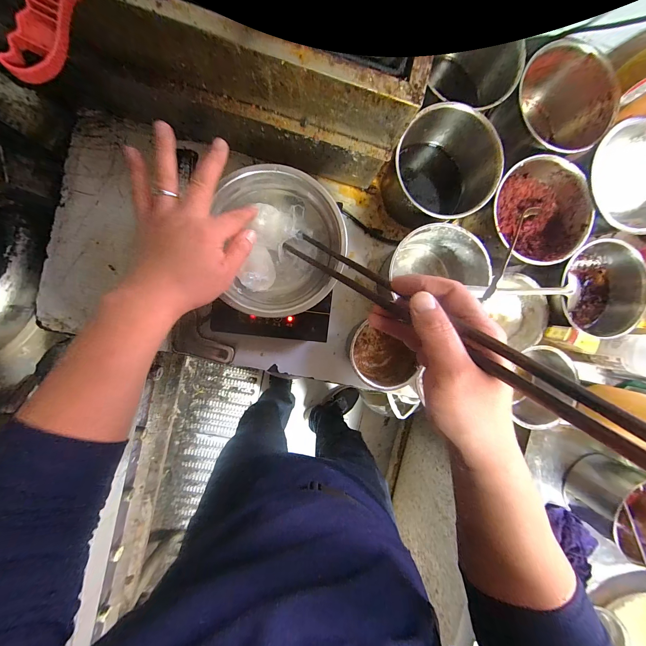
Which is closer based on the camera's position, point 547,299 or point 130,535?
point 547,299

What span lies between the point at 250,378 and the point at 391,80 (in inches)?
47.20

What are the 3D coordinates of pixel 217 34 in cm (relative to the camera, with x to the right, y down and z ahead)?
(-10.3, -28.1, 27.6)

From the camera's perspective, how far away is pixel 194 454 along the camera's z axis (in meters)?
1.281

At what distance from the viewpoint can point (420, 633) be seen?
0.797 ft

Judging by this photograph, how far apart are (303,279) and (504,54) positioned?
1.526ft

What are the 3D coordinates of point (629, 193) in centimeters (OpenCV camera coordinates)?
(50.6, -21.3, 46.8)

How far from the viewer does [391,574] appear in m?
0.282

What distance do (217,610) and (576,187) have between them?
0.670 meters

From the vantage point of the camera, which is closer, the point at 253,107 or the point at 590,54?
the point at 253,107

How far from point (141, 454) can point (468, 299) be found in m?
0.830

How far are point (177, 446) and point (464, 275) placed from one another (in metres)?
1.355

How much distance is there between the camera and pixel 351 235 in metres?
0.504

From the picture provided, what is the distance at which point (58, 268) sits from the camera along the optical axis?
1.463 ft

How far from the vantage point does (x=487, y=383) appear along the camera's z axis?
19.0cm

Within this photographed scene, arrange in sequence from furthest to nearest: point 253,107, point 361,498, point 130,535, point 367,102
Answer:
1. point 130,535
2. point 361,498
3. point 253,107
4. point 367,102

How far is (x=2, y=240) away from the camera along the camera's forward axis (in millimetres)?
448

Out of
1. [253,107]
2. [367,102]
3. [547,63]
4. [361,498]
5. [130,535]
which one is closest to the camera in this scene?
[367,102]

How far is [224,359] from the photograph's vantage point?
0.478 m

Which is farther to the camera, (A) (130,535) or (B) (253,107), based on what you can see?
(A) (130,535)

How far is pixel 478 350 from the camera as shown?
20.5cm

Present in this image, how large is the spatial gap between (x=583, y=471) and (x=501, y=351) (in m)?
0.699

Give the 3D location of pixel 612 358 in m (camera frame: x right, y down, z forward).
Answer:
(0.461, 0.056, 0.451)
